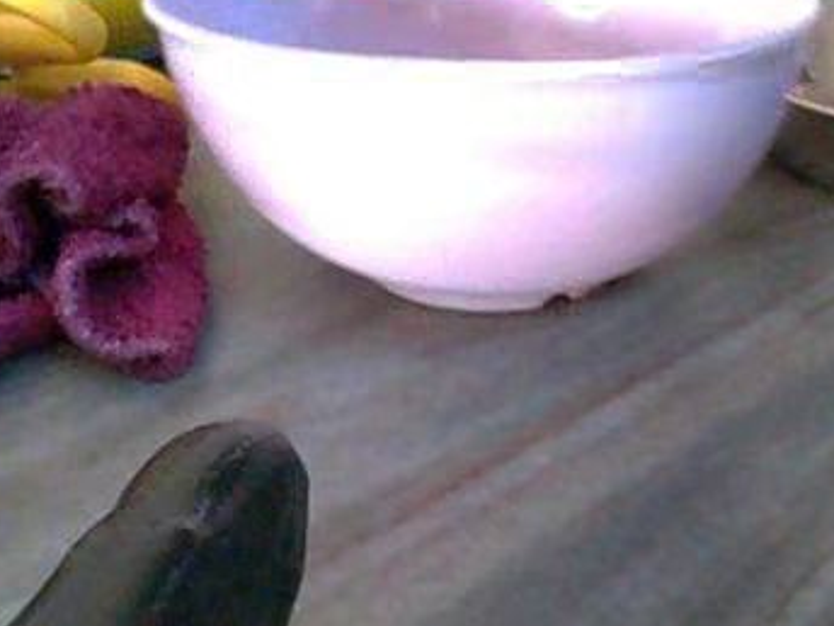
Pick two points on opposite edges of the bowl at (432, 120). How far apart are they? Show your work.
Real size ≈ 11.2 cm
Endpoints: (195, 120), (779, 120)
Size in pixels = 779 - 195 = 584 px
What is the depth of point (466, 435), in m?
0.179
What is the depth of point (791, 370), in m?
0.200
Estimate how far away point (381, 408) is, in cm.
18.5
